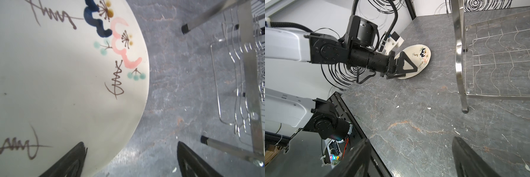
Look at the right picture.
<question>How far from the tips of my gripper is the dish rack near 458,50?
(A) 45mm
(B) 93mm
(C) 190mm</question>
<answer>C</answer>
